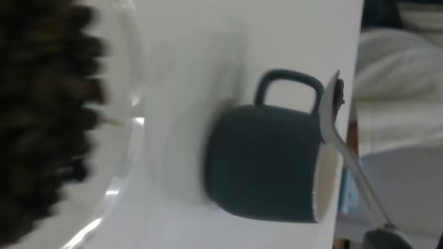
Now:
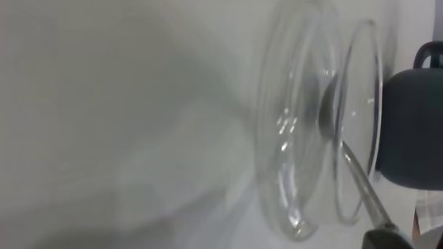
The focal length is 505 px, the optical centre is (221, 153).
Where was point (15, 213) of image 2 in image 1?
out of view
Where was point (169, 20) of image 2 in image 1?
out of view
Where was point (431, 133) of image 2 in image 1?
[245, 182]
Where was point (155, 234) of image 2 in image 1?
out of view
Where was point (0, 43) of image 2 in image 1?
out of view
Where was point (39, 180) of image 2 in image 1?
out of view
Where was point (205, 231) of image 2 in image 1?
out of view
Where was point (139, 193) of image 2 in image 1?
out of view
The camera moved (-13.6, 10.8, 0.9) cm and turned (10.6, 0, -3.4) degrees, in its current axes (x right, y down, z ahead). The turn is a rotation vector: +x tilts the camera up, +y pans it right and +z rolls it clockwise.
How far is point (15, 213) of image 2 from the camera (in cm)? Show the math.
Same point in image 1: out of view, so can't triangulate
Depth ≈ 8.8 cm
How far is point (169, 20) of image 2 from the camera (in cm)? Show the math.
Same point in image 1: out of view, so can't triangulate
Depth ≈ 12.4 cm
